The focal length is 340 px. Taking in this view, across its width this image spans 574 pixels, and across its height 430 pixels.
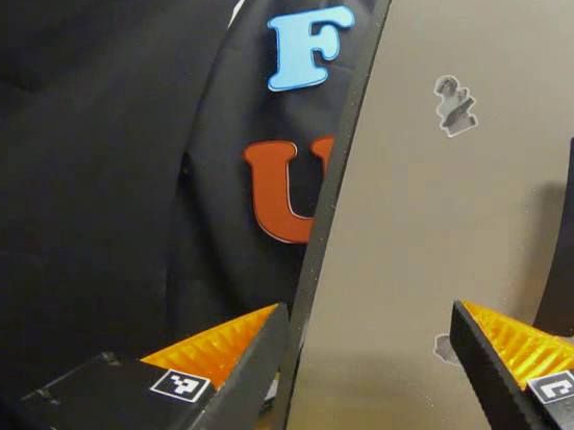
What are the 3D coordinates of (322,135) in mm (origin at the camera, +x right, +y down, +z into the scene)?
(85, -222, 801)

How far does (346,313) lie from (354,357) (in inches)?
2.00

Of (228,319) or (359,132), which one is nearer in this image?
(359,132)

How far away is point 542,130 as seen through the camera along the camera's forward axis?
0.19 metres

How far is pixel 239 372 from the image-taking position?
3.98 inches

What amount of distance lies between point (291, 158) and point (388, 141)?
1.787 feet

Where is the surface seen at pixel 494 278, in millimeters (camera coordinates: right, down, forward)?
(153, 62, 216)

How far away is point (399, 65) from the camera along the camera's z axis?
277mm

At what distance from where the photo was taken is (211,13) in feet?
2.54

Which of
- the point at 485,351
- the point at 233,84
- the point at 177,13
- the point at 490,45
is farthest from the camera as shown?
the point at 233,84

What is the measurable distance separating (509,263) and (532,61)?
0.643 feet

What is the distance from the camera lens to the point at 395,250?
0.879 feet

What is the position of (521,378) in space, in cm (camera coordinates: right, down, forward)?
(6.5, 6.2, 7.2)

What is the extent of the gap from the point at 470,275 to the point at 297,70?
2.482 ft

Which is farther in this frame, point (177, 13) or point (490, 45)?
point (177, 13)

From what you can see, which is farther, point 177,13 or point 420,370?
point 177,13

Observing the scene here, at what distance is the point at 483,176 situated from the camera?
225 millimetres

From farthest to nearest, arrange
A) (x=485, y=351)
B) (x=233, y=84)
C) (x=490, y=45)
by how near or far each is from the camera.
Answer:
1. (x=233, y=84)
2. (x=490, y=45)
3. (x=485, y=351)

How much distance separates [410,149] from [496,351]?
0.710 feet

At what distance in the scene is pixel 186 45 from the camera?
0.74 metres

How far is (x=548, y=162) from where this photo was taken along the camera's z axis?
0.19m

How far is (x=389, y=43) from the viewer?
28.6cm

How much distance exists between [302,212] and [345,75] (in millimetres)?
428
